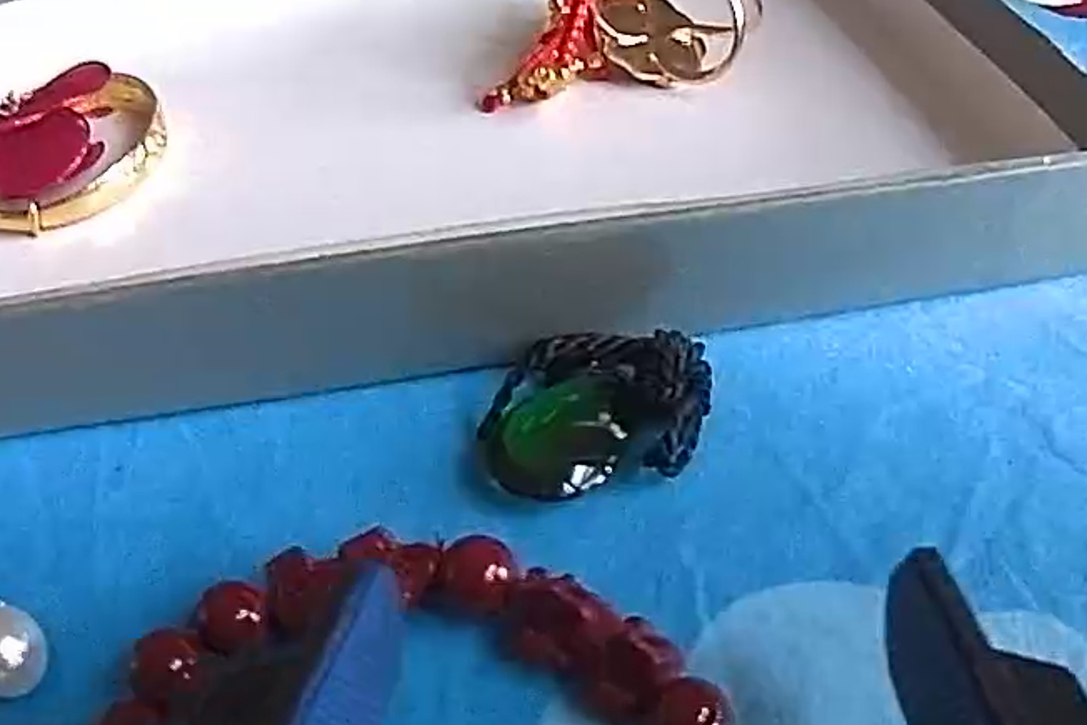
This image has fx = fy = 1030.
breadth of the green pendant:
23 millimeters.
the green pendant camera range:
160 millimeters.
